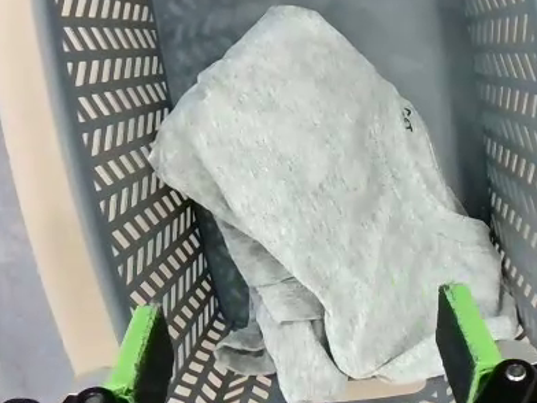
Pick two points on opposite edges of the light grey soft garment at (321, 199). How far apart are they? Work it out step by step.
Actual span: about 21.8 cm
Edge pixels: (262, 20), (380, 376)
Span in pixels = sqrt((380 - 262)^2 + (376 - 20)^2) = 375 px
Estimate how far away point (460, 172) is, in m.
0.311
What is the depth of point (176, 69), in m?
0.328
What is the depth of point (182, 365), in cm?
28.6
